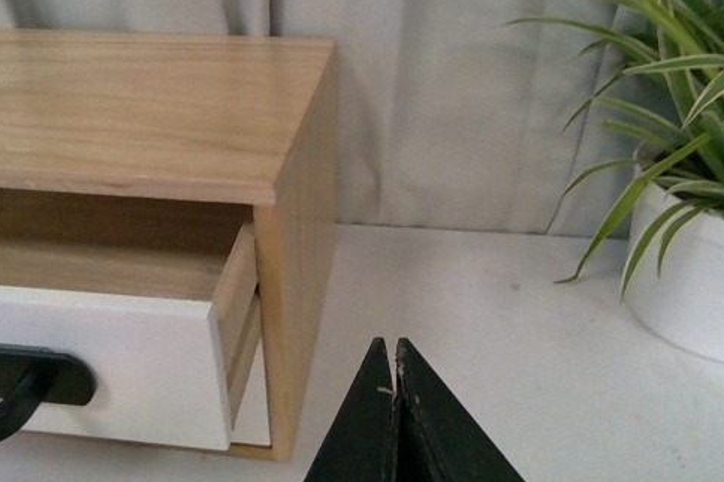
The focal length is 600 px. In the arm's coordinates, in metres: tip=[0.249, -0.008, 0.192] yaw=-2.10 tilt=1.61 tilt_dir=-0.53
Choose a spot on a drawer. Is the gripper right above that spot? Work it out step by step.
Drawer: at (154, 358)
Spot straight below the gripper: below the picture
Gap right in the picture: about -0.077 m
Gap up in the picture: about 0.101 m
Picture right, in the arm's axes = (cos(yaw), sin(yaw)) = (cos(-2.10), sin(-2.10)) = (-0.505, -0.863)
Picture up, in the arm's axes = (-sin(yaw), cos(yaw)) = (0.863, -0.505)
Move = gap right * picture right + gap up * picture up = -0.077 * (-0.505, -0.863) + 0.101 * (0.863, -0.505) = (0.126, 0.015) m
New position = tip + move = (0.249, -0.008) + (0.126, 0.015) = (0.375, 0.007) m
Distance to move = sqrt(0.126^2 + 0.015^2) = 0.127 m
Lined up (within 0.02 m)? 0.127 >= 0.02, so no
